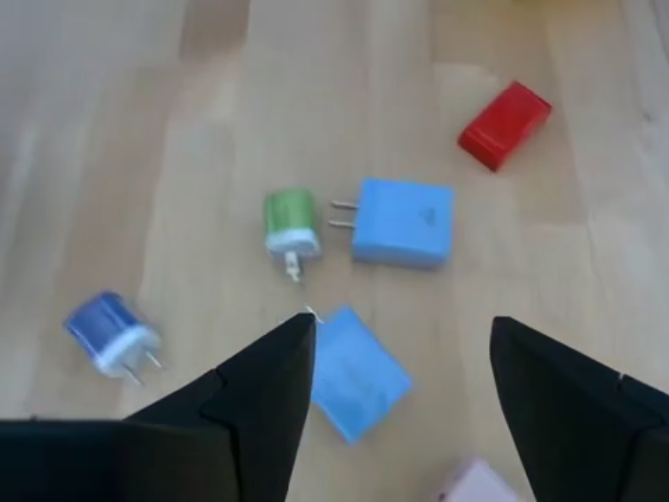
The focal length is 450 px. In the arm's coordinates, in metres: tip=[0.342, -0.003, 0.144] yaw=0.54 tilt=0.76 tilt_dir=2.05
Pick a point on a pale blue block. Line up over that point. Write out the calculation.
Pale blue block: at (360, 382)
Spot straight below the gripper: (366, 394)
Offset right in the picture ≈ -0.004 m
Offset up in the picture ≈ 0.006 m
Picture right, in the arm's axes = (cos(yaw), sin(yaw)) = (cos(0.54), sin(0.54)) = (0.858, 0.514)
Picture up, in the arm's axes = (-sin(yaw), cos(yaw)) = (-0.514, 0.858)
Move = offset right × picture right + offset up × picture up = -0.004 × (0.858, 0.514) + 0.006 × (-0.514, 0.858) = (-0.007, 0.003) m
Target = tip + move = (0.342, -0.003) + (-0.007, 0.003) = (0.335, 0.000) m
Distance to move = √((-0.007)² + 0.003²) = 0.008 m
Lined up before moving (within 0.02 m)? 0.008 < 0.02, so yes
